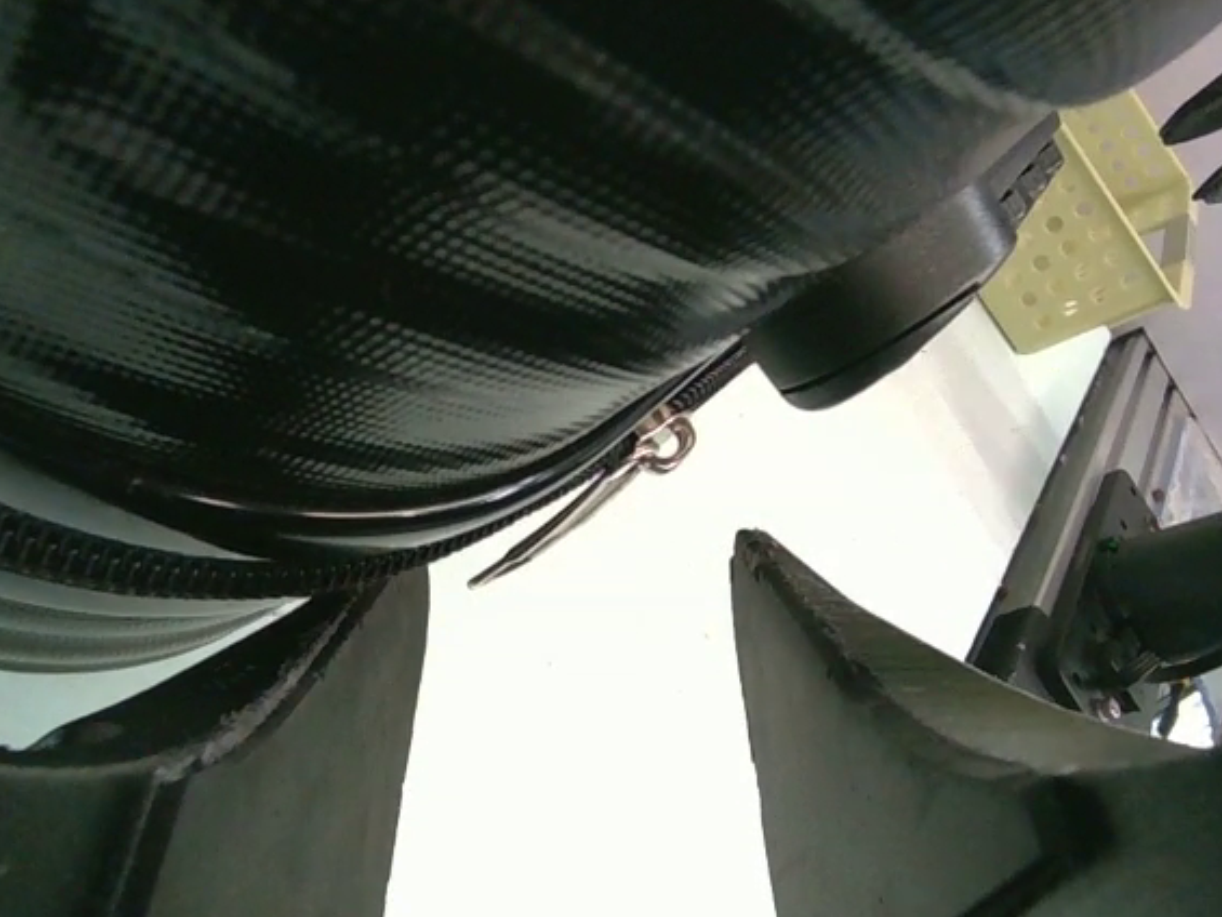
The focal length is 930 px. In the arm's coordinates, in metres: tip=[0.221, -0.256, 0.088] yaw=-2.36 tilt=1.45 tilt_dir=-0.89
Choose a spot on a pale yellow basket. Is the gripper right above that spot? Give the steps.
Pale yellow basket: at (1084, 275)
Spot straight below the gripper: (355, 669)
Offset right in the image ≈ 0.348 m
Offset up in the image ≈ 0.252 m
Image right, in the arm's axes = (cos(yaw), sin(yaw)) = (cos(-2.36), sin(-2.36)) = (-0.710, -0.704)
Image up, in the arm's axes = (-sin(yaw), cos(yaw)) = (0.704, -0.710)
Move = offset right × image right + offset up × image up = 0.348 × (-0.710, -0.704) + 0.252 × (0.704, -0.710) = (-0.070, -0.424) m
Goal = tip + move = (0.221, -0.256) + (-0.070, -0.424) = (0.151, -0.680) m
Distance to move = √((-0.070)² + (-0.424)²) = 0.430 m
Lined up (within 0.02 m)? 0.430 ≥ 0.02, so no
